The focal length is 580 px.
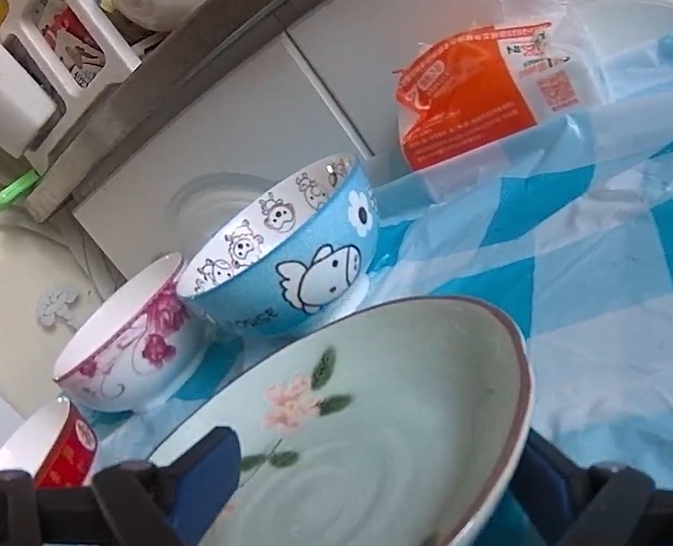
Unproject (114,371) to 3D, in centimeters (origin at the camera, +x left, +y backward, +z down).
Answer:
(13.4, -32.9, 5.8)

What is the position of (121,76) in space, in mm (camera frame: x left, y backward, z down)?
(205, -502, -186)

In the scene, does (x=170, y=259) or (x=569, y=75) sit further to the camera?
(x=170, y=259)

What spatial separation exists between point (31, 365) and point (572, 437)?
69.7cm

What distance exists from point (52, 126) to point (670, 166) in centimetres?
59.7

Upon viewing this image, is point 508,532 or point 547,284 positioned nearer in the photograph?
point 508,532

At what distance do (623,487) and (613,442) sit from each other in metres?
0.07

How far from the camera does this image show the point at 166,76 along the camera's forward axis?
1.535 feet

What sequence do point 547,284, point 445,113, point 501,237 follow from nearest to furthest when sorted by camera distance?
point 547,284
point 501,237
point 445,113

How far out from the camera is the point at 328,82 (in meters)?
0.44

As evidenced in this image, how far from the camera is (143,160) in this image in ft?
1.86

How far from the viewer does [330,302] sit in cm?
27.8

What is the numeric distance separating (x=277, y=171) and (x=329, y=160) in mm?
187

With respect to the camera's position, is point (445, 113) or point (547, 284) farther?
point (445, 113)

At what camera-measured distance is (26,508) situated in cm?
7.5

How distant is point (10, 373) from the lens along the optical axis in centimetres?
64.7

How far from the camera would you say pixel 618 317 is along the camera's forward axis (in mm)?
182

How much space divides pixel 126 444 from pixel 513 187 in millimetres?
284

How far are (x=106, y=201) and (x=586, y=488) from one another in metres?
0.63

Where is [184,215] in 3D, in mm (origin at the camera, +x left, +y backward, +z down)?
(159, -595, -61)

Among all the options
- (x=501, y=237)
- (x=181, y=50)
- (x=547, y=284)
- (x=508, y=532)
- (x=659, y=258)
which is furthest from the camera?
(x=181, y=50)

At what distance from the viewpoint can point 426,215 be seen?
1.101 feet

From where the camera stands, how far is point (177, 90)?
483 mm
